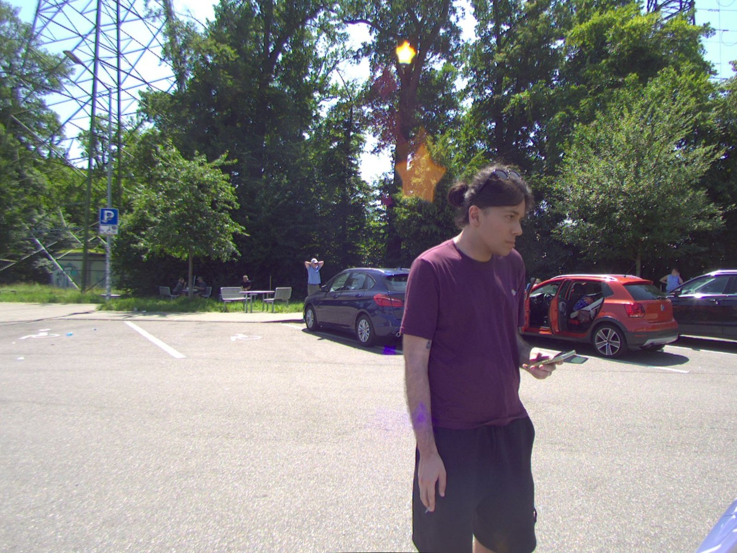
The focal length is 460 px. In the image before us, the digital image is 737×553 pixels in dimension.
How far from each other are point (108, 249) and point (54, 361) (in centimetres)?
2607

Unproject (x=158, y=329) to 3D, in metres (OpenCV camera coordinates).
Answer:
(-5.26, 1.28, 11.72)

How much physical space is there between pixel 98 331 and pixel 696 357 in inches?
507

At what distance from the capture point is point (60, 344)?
940 cm

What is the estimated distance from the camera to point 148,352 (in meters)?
8.51

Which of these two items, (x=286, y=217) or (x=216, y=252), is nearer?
(x=216, y=252)

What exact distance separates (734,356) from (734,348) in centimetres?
127

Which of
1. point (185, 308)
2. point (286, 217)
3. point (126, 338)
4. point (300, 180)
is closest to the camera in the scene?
point (126, 338)

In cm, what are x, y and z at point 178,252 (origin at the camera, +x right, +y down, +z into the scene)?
(-822, -102, 2010)

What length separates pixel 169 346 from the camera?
9.08 m

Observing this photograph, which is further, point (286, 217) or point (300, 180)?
point (300, 180)

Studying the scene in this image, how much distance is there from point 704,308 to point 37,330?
1528 cm

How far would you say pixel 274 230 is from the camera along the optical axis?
27673 mm

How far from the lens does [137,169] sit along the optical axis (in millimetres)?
28639

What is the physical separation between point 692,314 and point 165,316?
1420 cm

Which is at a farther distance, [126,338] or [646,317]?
[126,338]

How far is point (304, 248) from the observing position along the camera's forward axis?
3253 centimetres

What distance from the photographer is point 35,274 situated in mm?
47768

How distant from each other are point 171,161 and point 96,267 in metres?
25.4

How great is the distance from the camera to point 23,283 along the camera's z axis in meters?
40.4

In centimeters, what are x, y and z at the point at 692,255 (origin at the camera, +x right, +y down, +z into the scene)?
(1430, -89, 1968)

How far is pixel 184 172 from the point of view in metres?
18.3

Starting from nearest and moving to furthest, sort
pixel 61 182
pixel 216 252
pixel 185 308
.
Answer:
pixel 185 308, pixel 216 252, pixel 61 182
